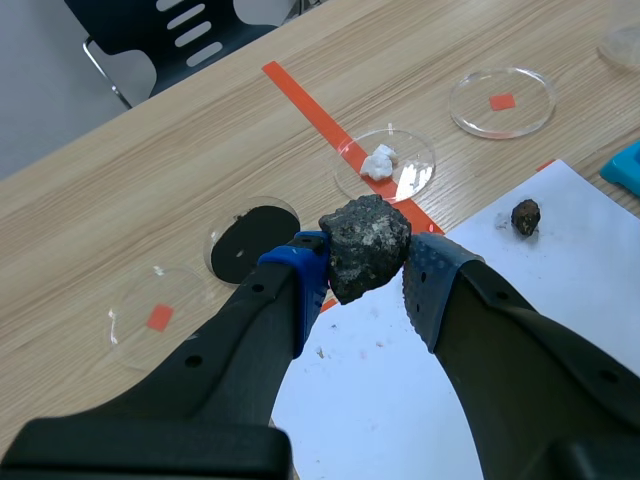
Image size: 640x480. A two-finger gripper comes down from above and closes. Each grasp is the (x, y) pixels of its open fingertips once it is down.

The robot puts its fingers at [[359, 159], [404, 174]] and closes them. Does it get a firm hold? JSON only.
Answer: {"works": true}

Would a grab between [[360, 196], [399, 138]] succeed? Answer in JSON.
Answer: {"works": true}

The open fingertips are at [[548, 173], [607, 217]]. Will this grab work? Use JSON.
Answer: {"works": false, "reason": "misses"}

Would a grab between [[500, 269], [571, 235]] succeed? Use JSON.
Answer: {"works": false, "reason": "misses"}

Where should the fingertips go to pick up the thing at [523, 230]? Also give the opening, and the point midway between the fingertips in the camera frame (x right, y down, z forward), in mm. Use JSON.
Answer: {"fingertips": [[496, 214], [552, 230]], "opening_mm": 41, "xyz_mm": [153, -19, 300]}

